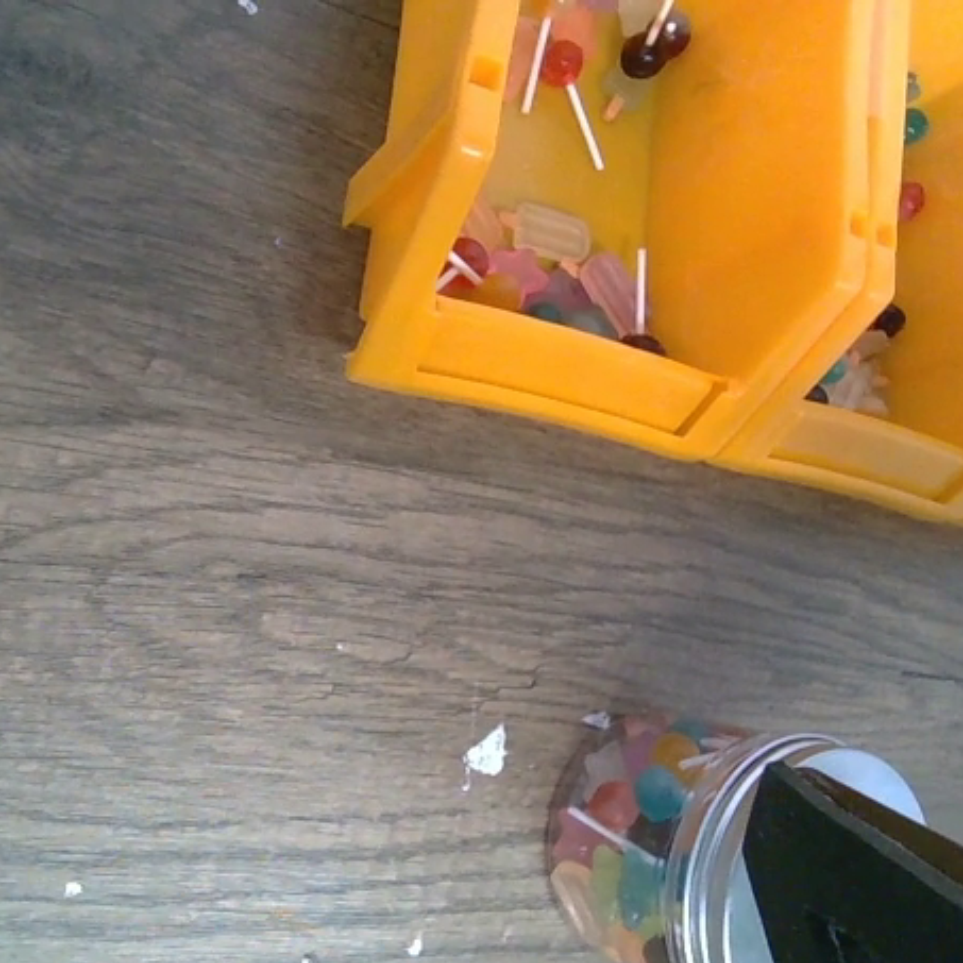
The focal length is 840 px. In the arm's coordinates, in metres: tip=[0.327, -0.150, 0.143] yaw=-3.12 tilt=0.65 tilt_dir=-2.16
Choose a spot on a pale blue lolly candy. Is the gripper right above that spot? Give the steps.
Pale blue lolly candy: at (660, 796)
Going straight down, the gripper lands at: (161, 691)
Gap right in the image ≈ 0.134 m
Gap up in the image ≈ -0.034 m
Image right, in the arm's axes = (cos(yaw), sin(yaw)) = (cos(-3.12), sin(-3.12)) = (-1.000, -0.022)
Image up, in the arm's axes = (-sin(yaw), cos(yaw)) = (0.022, -1.000)
Move = gap right · image right + gap up · image up = 0.134 · (-1.000, -0.022) + (-0.034) · (0.022, -1.000) = (-0.135, 0.031) m
Target = tip + move = (0.327, -0.150) + (-0.135, 0.031) = (0.192, -0.119) m
Length of the move = √((-0.135)² + 0.031²) = 0.139 m
Lined up (within 0.02 m)? 0.139 ≥ 0.02, so no
